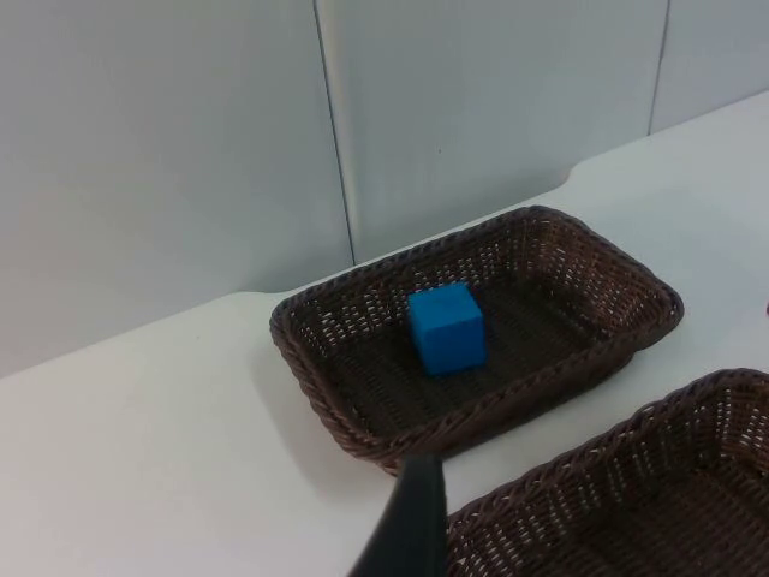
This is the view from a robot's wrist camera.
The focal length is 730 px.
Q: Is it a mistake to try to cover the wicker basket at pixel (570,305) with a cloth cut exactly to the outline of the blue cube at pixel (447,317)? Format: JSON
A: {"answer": "yes"}
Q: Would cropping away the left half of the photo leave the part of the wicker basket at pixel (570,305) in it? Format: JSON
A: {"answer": "yes"}
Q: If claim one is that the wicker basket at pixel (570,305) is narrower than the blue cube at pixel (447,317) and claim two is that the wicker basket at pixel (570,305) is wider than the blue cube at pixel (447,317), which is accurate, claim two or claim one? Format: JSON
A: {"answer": "claim two"}
